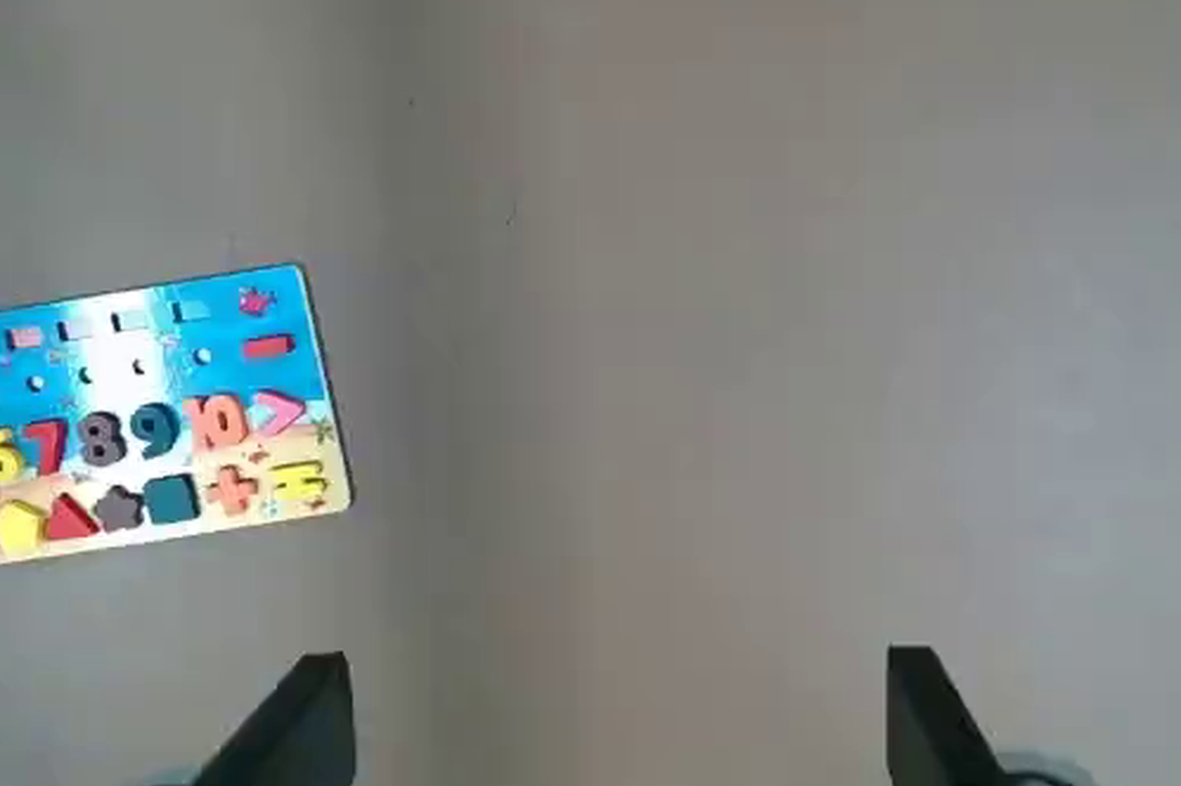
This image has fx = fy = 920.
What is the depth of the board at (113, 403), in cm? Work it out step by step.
Real span ≈ 17.7 cm
Opposite edges: (96, 297), (136, 542)
Span in the image = sqrt((136 - 96)^2 + (542 - 297)^2) = 248 px
Depth = focal length * real span / span in the image = 920 * 17.7 / 248 = 65.7 cm
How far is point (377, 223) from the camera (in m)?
0.627
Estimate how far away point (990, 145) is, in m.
0.623
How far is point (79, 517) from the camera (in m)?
0.647
